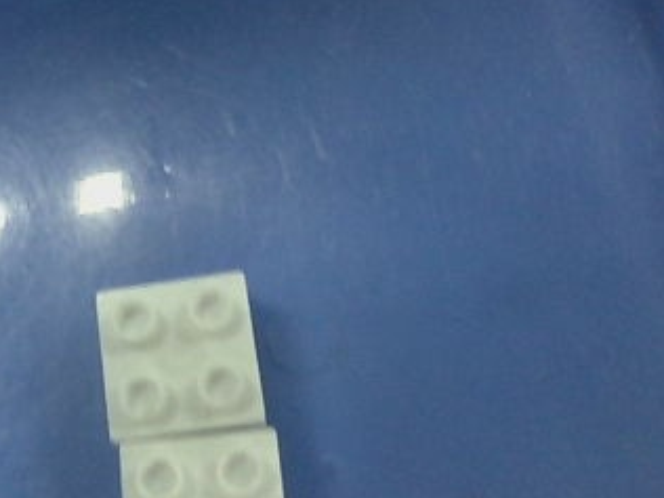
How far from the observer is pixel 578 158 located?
0.240 meters

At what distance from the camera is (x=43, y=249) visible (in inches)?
8.89

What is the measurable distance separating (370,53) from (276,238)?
5.3 cm

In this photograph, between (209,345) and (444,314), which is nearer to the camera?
(209,345)

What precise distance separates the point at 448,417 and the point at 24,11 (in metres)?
0.145

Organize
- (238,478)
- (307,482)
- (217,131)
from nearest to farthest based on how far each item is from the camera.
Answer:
(238,478) < (307,482) < (217,131)

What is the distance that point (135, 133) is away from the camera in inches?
9.26

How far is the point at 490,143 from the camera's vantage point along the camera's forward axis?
0.239m

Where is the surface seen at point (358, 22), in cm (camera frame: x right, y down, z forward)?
(0.7, -5.7, 24.7)

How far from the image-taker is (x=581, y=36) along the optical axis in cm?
24.8

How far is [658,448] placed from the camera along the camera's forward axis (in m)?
0.222

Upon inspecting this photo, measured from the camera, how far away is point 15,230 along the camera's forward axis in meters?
0.227

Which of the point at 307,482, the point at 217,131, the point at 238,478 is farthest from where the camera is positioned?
the point at 217,131

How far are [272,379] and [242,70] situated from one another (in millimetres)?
77

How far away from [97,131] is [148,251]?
3.4cm

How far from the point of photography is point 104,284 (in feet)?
0.737

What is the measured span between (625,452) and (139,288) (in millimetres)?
111

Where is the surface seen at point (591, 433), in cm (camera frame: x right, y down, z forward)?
(5.6, 4.0, 22.2)

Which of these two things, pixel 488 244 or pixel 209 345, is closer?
pixel 209 345

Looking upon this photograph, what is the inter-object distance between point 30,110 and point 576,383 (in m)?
0.144

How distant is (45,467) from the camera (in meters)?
0.213

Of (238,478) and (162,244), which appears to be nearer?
(238,478)

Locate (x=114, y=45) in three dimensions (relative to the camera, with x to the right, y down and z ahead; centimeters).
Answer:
(-5.5, -5.2, 24.1)
